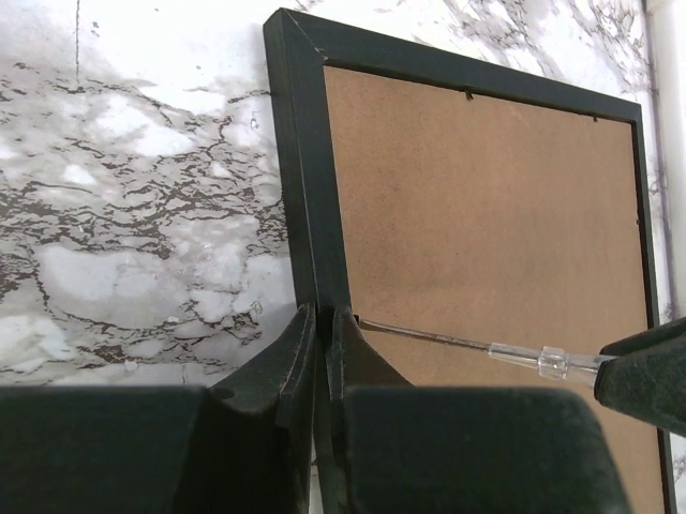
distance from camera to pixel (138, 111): 13 cm.
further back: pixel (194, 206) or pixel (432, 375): Pixel (432, 375).
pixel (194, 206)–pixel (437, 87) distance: 13 cm.
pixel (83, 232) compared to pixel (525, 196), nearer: Pixel (83, 232).
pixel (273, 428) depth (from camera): 7 cm.
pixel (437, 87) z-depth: 20 cm.
